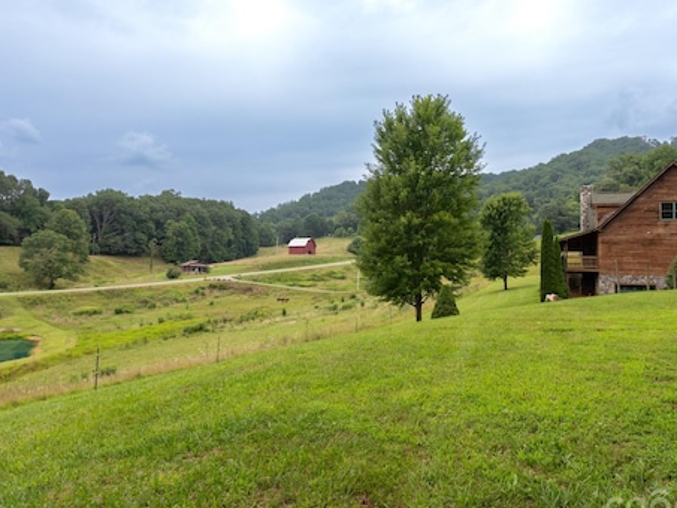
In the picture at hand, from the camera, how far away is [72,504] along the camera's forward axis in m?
4.42

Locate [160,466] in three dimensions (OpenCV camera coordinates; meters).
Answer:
(-1.84, 2.25, 4.89)

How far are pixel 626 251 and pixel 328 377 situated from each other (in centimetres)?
2218

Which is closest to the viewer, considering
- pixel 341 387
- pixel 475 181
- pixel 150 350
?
pixel 341 387

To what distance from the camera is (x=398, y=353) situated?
8583 mm

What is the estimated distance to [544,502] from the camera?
354cm

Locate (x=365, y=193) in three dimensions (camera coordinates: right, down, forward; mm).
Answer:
(1265, -2624, 17707)

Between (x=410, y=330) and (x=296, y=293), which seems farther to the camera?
(x=296, y=293)

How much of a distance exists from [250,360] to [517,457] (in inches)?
278

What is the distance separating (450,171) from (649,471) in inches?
561

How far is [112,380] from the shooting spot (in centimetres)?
1557

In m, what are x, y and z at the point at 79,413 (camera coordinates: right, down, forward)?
(-4.15, 2.58, 7.64)

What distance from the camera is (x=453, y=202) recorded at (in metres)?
16.5

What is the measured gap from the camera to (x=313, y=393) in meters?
6.63

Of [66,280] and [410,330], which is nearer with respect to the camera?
[410,330]

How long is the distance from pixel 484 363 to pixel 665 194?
21589 mm

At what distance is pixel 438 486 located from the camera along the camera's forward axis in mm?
3924

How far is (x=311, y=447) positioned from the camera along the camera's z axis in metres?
4.86

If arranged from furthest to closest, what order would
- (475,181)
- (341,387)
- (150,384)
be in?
1. (475,181)
2. (150,384)
3. (341,387)

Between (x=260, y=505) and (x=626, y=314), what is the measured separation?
37.3 feet

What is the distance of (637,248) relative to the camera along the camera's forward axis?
71.1 feet

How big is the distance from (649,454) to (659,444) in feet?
0.94

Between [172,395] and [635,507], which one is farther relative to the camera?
[172,395]
